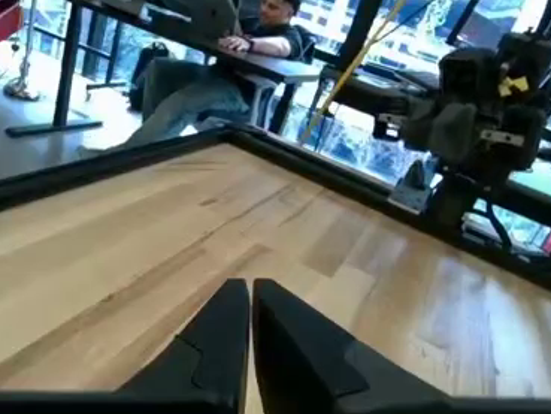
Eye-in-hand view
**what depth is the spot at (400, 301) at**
About 22.4 in.

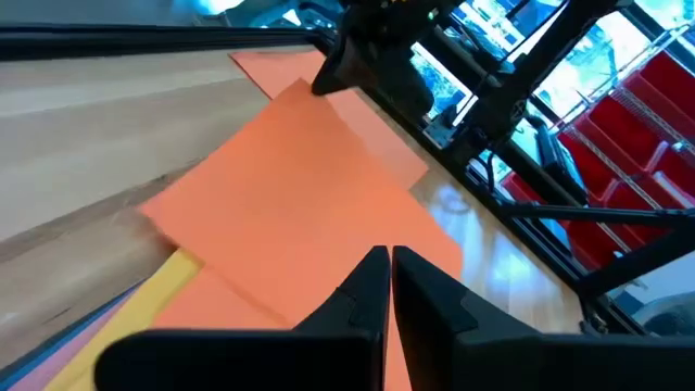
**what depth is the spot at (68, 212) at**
About 9.4 in.

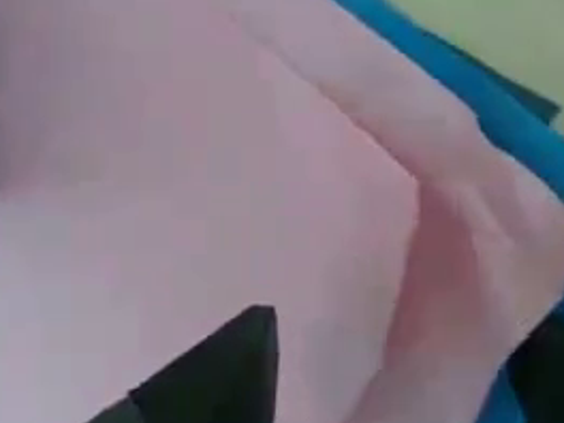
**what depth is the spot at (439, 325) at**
About 4.5 in.

